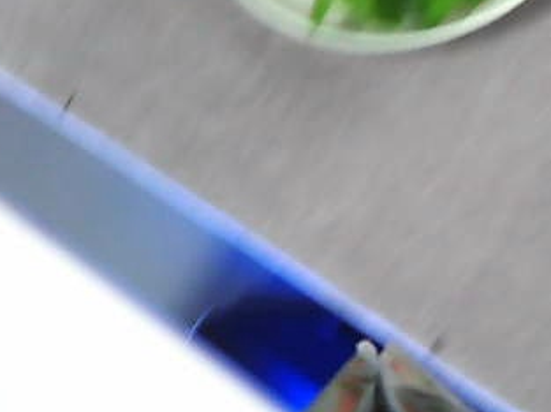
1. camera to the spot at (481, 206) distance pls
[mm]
Around 330 mm.
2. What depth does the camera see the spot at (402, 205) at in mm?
Around 343 mm.
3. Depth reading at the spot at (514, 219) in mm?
Looks like 324 mm.
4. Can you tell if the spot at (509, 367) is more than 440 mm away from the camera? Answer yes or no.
No
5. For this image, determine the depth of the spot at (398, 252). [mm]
The camera is 338 mm from the spot at (398, 252).
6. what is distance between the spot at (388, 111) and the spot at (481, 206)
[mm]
Around 62 mm, point to point.
